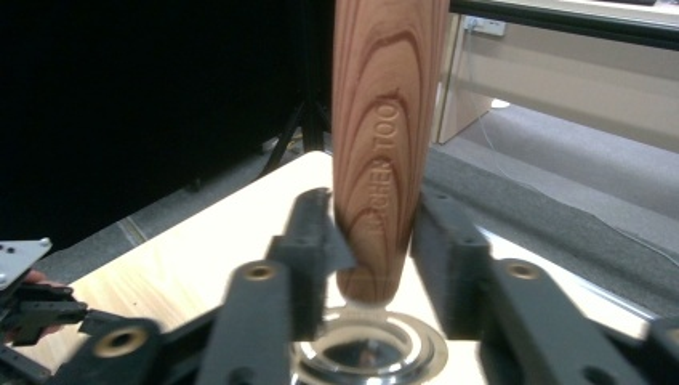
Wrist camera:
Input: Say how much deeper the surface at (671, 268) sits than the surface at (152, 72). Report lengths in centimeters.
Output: About 25.7 centimeters further away.
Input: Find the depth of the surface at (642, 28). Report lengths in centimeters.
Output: Close to 78.4 centimeters.
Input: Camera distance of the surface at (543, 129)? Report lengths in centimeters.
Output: 213.6 centimeters from the camera.
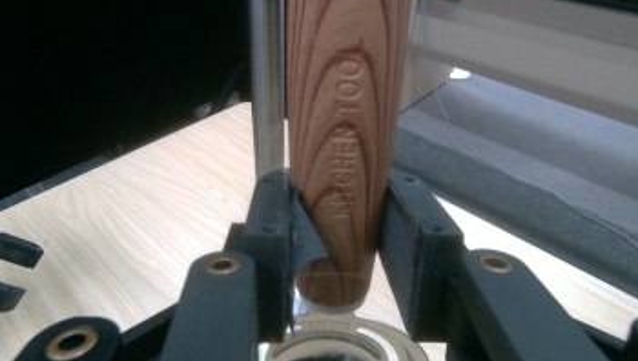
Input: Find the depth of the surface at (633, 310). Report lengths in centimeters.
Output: Close to 43.2 centimeters.
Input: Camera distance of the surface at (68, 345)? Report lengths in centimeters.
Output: 5.6 centimeters from the camera.
